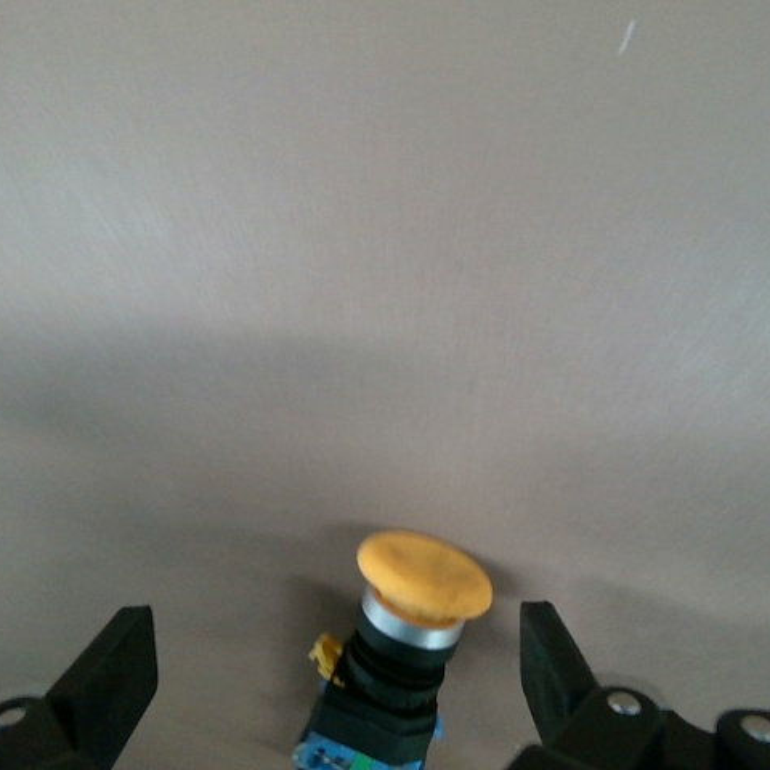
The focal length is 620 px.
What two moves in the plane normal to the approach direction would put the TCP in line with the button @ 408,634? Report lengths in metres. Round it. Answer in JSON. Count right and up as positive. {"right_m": 0.02, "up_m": -0.01}
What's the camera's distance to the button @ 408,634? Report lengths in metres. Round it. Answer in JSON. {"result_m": 0.17}
